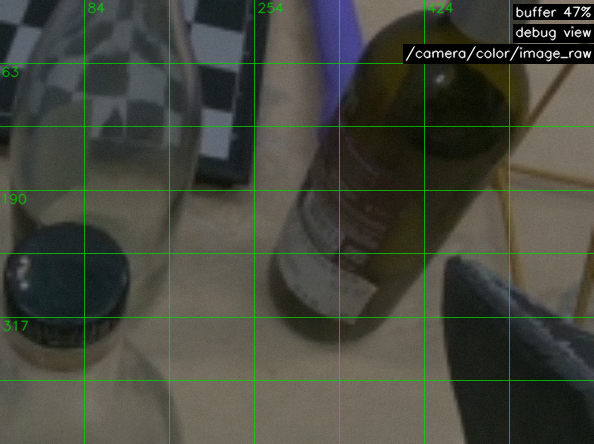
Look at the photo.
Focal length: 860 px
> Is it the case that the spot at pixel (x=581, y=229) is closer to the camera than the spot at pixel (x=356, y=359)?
no
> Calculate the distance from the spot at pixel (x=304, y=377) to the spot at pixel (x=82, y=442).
232 millimeters
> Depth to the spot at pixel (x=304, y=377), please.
470 millimeters
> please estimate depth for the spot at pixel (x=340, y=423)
461 millimeters
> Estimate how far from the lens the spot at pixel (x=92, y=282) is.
190 millimeters
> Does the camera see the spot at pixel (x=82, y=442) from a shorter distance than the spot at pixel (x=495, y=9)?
yes
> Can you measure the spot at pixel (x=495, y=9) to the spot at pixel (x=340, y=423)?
247 millimeters
